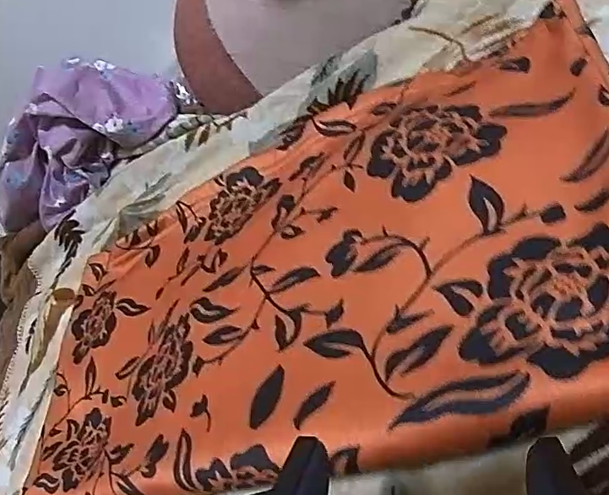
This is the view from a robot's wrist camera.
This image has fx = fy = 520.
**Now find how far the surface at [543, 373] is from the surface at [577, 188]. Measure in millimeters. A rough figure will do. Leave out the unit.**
91

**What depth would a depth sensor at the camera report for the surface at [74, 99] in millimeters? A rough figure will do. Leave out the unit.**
643

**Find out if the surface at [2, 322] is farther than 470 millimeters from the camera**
yes

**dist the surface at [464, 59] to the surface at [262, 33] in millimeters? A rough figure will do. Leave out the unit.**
285

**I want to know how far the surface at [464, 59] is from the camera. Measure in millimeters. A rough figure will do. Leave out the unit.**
367

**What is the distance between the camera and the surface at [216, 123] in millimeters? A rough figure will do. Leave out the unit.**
621

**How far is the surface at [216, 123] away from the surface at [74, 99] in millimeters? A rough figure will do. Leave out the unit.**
217

